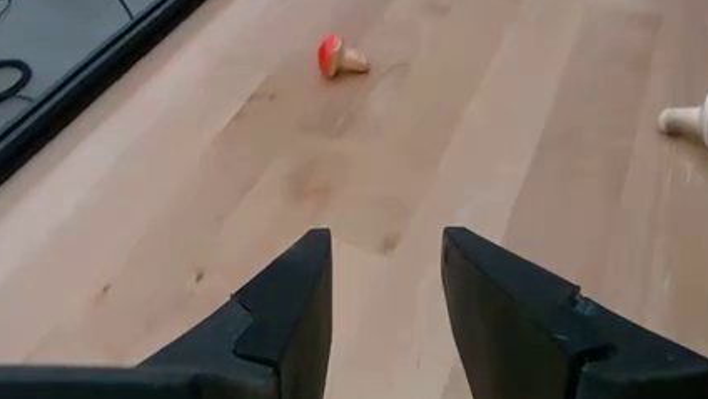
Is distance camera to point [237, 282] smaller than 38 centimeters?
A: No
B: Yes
B: Yes
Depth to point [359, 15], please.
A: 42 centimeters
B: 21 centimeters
A: 42 centimeters
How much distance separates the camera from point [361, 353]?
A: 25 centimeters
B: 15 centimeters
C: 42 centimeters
A: 25 centimeters
